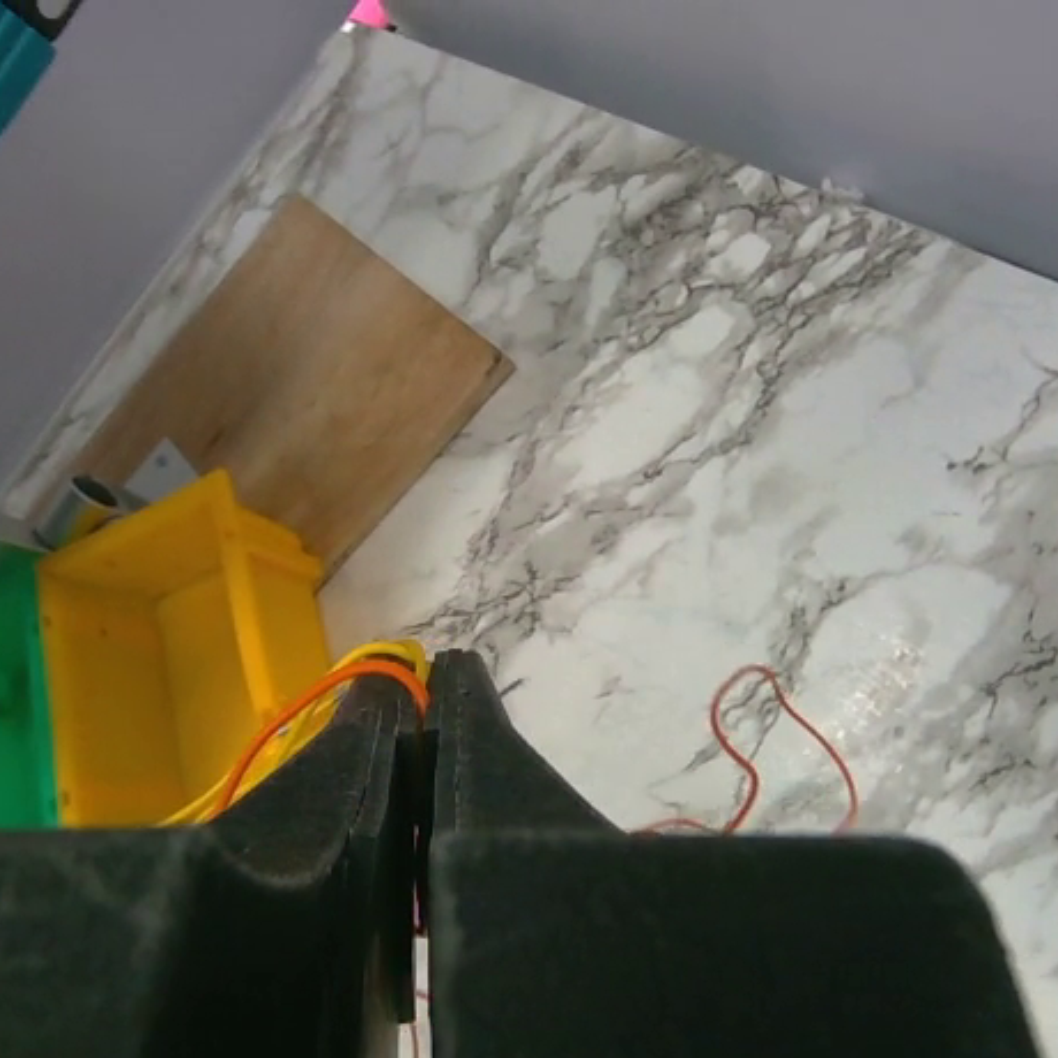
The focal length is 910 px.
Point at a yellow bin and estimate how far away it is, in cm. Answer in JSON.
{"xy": [182, 633], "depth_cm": 50.3}
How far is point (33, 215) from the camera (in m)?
0.581
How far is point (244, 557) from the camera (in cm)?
40.9
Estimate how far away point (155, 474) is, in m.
0.559
